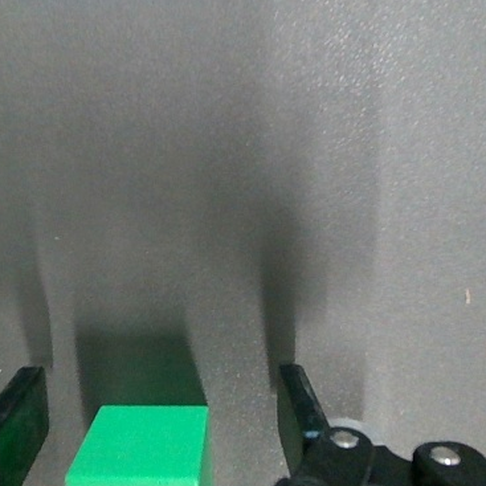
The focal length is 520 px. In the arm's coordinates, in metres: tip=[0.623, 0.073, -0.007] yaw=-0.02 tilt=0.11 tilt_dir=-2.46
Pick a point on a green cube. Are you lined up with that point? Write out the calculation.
Green cube: pixel (138, 472)
Spot straight below the gripper: (162, 408)
Offset right in the image ~ -0.001 m
Offset up in the image ~ 0.002 m
Image right, in the arm's axes = (cos(yaw), sin(yaw)) = (cos(-0.02), sin(-0.02)) = (1.000, -0.020)
Image up, in the arm's axes = (-sin(yaw), cos(yaw)) = (0.020, 1.000)
Move = offset right * image right + offset up * image up = -0.001 * (1.000, -0.020) + 0.002 * (0.020, 1.000) = (-0.001, 0.002) m
New position = tip + move = (0.623, 0.073) + (-0.001, 0.002) = (0.622, 0.075) m
Length of the move = sqrt((-0.001)**2 + 0.002**2) = 0.002 m
Lined up (within 0.02 m)? 0.002 < 0.02, so yes
